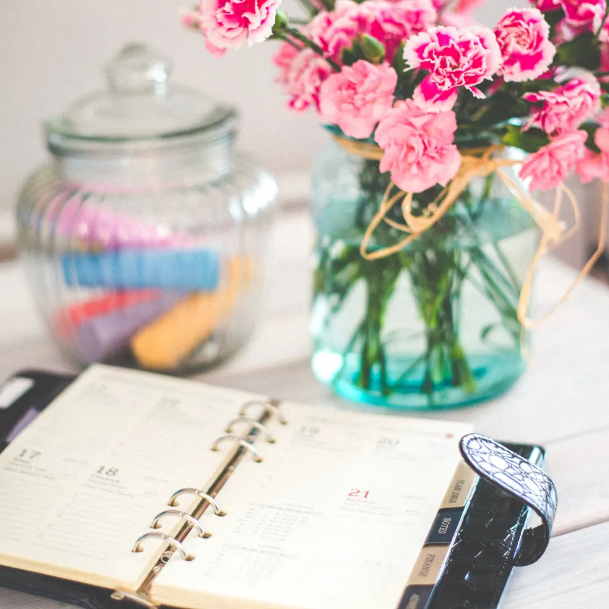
**Which is the closer of the two, the spot at pixel (256, 338) or the turquoise glass vase?
[A] the spot at pixel (256, 338) [B] the turquoise glass vase**
B

**Need depth of the glass jar lid from the camera.
[A] 65.9 centimetres [B] 115.5 centimetres**
A

**Would you say the spot at pixel (286, 516) is behind the glass jar at (146, 225), depth-wise, from the camera's view?
[A] No [B] Yes**
A

**Is the separation between the spot at pixel (230, 370) and the camera under 29 centimetres?
[A] No [B] Yes**
A

**If you stretched a string from the glass jar at (146, 225) straight to the turquoise glass vase at (416, 291), how long would it be?
[A] 9.5 centimetres [B] 15.0 centimetres**
B

**what's the real distance the spot at pixel (256, 338) to the glass jar lid at (138, 109)
[A] 14.9 centimetres [B] 29.2 centimetres [C] 57.0 centimetres**
A

**How far away from the viewer does the spot at pixel (502, 324) sit?
[A] 13.2 centimetres [B] 62.6 centimetres [C] 28.7 centimetres [D] 136.5 centimetres**
B

**What's the distance between the spot at pixel (230, 370) and the spot at pixel (502, 324)?
[A] 15.4 centimetres [B] 33.5 centimetres [C] 72.7 centimetres**
A

